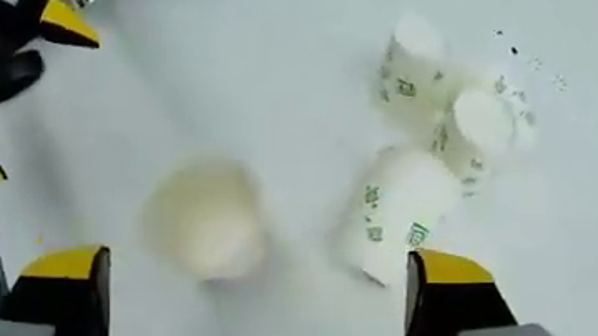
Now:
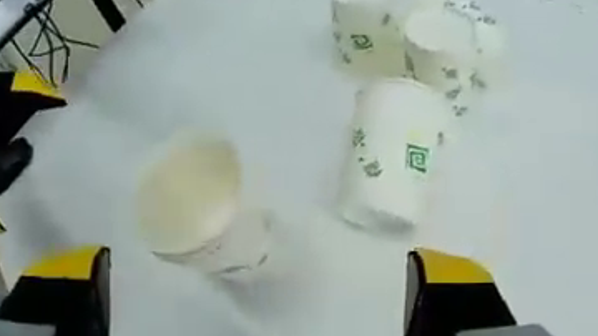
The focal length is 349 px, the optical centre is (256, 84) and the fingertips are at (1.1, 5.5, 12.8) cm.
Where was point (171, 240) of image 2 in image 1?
[171, 251]
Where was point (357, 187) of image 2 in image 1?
[357, 240]
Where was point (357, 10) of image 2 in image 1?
[414, 60]
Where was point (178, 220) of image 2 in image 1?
[182, 236]
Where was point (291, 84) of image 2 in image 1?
[323, 98]
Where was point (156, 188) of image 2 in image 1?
[168, 200]
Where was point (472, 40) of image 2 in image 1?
[509, 142]
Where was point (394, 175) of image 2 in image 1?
[392, 246]
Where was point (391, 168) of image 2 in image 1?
[392, 239]
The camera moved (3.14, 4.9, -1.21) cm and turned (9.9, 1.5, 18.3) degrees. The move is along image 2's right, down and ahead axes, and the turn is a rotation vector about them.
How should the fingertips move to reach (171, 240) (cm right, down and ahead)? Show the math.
Same point in image 1: (171, 251)
Lens distortion: significant, but it mostly cancels in the depth
Corrected for the turn = (171, 251) rotated by (-9.9, -1.5, -18.3) degrees = (225, 356)
Shift in y = 356 - 240 = 116 px
Pixels from centre = 356 - 84 = 272 px
Depth = (focal length * move down - pixels from centre * move ahead) / shift = (349 * 4.9 - 272 * (-1.21)) / 116 = (1710.1 - (-329.12)) / 116 = 2039.22 / 116 = 17.6 cm
Right of the camera ~ -4.7 cm
Down from the camera ~ 8.6 cm
Offset = (right, down, depth) - fingertips = (-4.7, 8.6, 17.6) - (1.1, 5.5, 12.8) = (-5.8, 3.1, 4.8) cm
Is that point where the fingertips would close? no
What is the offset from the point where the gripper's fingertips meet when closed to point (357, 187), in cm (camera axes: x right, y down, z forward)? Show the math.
Same point in image 1: (357, 240)
Lens distortion: too large to triangulate
Depth ~ 19.2 cm
Right of the camera ~ 5.9 cm
Down from the camera ~ 6.0 cm
Offset = (right, down, depth) - fingertips = (5.9, 6.0, 19.2) - (1.1, 5.5, 12.8) = (4.8, 0.5, 6.4) cm
Is that point where the fingertips would close? no
